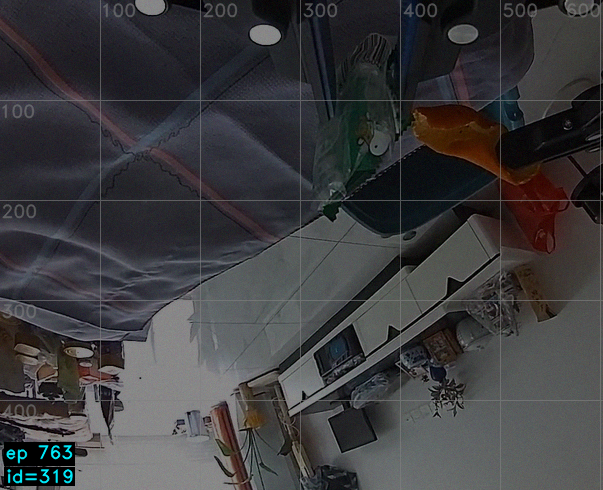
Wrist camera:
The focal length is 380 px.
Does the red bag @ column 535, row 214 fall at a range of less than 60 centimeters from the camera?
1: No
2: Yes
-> 1
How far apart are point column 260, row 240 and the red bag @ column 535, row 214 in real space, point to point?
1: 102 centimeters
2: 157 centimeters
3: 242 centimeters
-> 2
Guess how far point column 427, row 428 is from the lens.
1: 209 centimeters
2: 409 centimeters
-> 1
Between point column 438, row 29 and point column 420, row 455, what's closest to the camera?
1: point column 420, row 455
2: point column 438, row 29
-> 2
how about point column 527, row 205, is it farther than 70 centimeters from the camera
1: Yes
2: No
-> 1
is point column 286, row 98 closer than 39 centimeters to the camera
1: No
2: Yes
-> 2
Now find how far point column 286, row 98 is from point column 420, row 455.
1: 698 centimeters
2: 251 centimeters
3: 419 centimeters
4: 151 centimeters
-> 2
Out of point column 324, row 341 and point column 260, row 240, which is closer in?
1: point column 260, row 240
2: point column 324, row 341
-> 1
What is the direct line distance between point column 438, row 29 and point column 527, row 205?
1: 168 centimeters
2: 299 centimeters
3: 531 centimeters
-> 1
